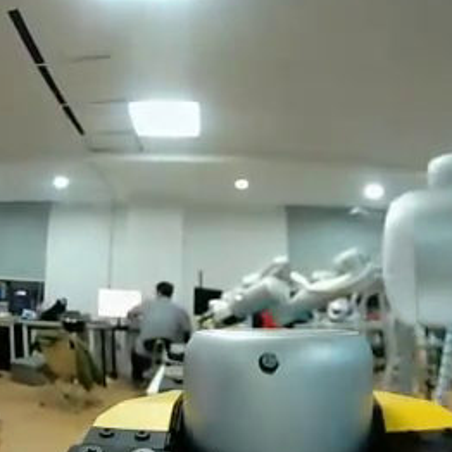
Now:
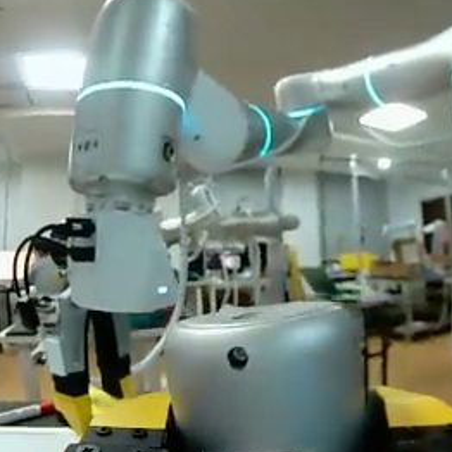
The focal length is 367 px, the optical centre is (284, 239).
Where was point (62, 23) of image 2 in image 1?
[176, 73]
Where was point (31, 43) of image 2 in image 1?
[141, 92]
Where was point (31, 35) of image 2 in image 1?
[141, 84]
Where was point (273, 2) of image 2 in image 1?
[387, 53]
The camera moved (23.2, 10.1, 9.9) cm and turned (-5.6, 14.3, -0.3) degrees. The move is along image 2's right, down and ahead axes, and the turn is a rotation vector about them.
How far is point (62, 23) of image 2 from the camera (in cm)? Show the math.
Same point in image 1: (176, 73)
Lens distortion: too large to triangulate
Depth by eye ≈ 188.0 cm
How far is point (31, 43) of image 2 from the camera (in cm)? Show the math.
Same point in image 1: (141, 92)
Lens distortion: too large to triangulate
Depth by eye ≈ 199.2 cm
